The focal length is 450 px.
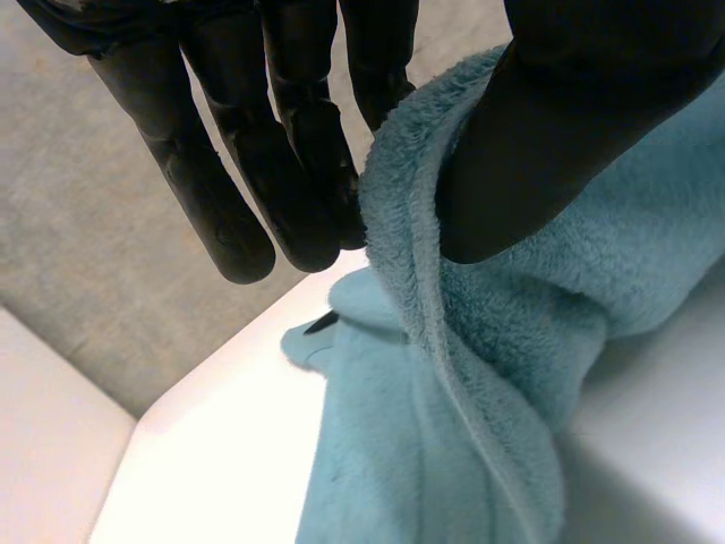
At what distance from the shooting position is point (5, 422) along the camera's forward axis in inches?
18.91

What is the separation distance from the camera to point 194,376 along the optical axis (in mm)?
664

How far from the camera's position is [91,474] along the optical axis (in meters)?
0.523

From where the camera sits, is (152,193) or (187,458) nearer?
(187,458)

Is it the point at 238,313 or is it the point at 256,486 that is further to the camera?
the point at 238,313

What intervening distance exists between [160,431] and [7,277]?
0.306 m

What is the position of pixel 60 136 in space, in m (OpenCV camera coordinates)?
(-0.403, -0.185, 0.587)

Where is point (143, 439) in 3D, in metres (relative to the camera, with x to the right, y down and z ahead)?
(-0.295, 0.219, 0.591)

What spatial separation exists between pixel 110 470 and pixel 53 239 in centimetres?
32.2

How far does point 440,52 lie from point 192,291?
0.532 meters

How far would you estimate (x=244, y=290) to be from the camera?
2.280ft

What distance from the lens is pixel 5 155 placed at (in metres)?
0.576

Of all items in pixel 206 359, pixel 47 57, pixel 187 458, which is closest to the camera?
pixel 187 458

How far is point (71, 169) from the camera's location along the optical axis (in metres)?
0.599

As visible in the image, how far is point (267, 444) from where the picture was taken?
0.374m

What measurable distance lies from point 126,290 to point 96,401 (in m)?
0.163

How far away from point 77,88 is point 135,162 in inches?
4.39

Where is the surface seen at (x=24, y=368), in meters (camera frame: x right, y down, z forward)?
(-0.430, 0.118, 0.559)

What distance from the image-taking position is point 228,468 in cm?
38.1

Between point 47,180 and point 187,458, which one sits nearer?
point 187,458

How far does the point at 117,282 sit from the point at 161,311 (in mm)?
73

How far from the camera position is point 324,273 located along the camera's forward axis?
0.664 metres

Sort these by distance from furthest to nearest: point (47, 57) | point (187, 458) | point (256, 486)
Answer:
point (47, 57)
point (187, 458)
point (256, 486)
